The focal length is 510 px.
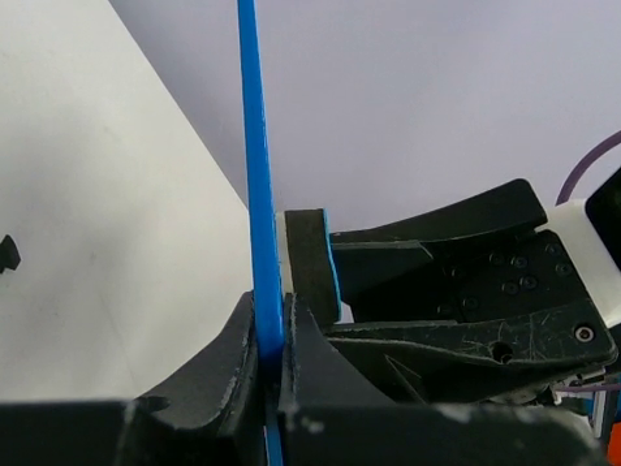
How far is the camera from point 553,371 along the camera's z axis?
0.20 m

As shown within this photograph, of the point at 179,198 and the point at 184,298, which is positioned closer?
the point at 184,298

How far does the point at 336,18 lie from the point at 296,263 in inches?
25.20

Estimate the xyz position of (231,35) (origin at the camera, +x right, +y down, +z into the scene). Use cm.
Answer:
(-12.0, -29.6, 77.0)

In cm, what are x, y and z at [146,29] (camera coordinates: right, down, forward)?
(-25.5, -31.6, 79.3)

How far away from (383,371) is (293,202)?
2.234 feet

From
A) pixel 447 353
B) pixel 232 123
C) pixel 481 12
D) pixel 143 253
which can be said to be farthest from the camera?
pixel 232 123

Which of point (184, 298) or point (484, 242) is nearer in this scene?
point (484, 242)

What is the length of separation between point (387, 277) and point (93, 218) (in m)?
0.42

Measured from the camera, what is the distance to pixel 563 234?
229mm

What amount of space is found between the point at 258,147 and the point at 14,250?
0.38 metres

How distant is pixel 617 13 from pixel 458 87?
206 millimetres

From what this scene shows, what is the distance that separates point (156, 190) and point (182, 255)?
0.300ft

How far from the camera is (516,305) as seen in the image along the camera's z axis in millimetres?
219

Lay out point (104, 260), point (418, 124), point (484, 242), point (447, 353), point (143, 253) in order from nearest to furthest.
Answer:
1. point (447, 353)
2. point (484, 242)
3. point (104, 260)
4. point (143, 253)
5. point (418, 124)

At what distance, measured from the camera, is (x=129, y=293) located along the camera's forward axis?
55.4 cm

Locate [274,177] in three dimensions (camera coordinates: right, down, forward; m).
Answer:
(-0.061, -0.092, 0.856)

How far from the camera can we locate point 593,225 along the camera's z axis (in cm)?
23.1

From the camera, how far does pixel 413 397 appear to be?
210 millimetres

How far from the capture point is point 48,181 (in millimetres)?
522

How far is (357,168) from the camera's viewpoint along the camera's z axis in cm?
81.7

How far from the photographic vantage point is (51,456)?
31 mm

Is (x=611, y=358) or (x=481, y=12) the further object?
(x=481, y=12)
